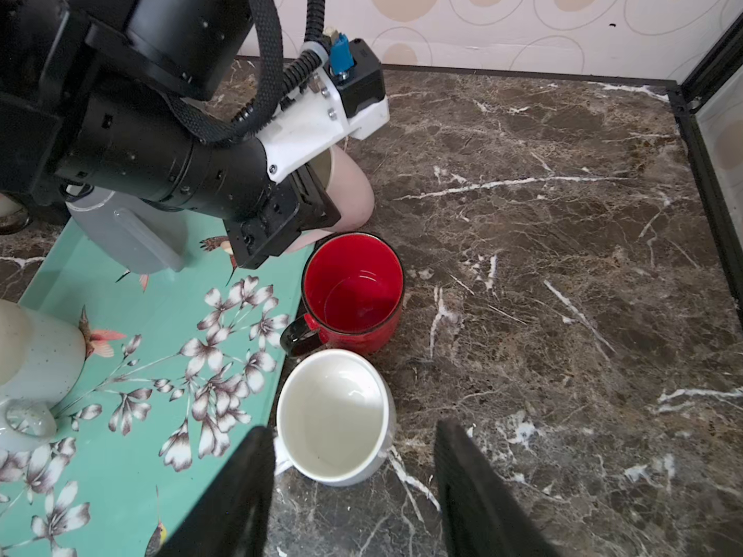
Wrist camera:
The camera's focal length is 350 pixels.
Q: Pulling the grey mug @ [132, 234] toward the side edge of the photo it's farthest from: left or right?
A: right
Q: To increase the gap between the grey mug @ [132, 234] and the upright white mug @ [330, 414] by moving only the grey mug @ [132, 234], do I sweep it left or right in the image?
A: left
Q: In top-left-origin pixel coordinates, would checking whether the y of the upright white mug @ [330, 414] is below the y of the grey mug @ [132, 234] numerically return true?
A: no
